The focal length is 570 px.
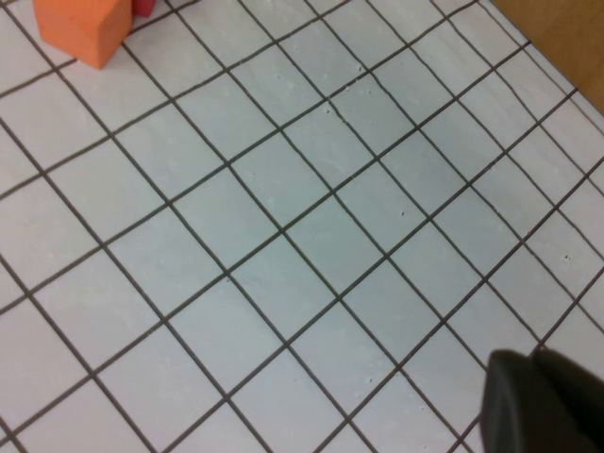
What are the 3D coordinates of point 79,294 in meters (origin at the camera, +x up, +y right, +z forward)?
(-0.026, -0.103, 0.270)

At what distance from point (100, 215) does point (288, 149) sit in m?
0.109

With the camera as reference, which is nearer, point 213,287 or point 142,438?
point 142,438

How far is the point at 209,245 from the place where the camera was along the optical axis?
11.62 inches

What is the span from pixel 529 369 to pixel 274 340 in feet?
0.634

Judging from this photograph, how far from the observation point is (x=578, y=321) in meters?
0.342

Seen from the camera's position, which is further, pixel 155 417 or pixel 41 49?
pixel 41 49

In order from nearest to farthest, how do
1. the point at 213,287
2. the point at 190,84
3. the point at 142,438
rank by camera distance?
1. the point at 142,438
2. the point at 213,287
3. the point at 190,84

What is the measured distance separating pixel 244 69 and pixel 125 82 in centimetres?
6.8

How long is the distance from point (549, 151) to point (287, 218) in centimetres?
19.1

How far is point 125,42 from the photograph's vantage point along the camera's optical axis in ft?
1.057

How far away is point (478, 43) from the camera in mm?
398

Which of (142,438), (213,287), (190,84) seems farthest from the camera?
(190,84)

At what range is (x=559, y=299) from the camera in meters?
0.344

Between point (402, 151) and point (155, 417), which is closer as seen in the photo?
point (155, 417)

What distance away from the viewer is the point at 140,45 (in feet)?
1.062

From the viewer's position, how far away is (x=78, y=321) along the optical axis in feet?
0.872

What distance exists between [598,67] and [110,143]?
1.043ft

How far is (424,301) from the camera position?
1.045 ft

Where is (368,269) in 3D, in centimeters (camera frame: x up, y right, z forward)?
(-1.7, 3.8, 31.6)

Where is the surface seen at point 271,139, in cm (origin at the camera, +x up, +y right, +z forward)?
(5.7, -1.7, 32.7)

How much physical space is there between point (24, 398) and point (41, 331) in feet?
0.096

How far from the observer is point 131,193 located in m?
0.293
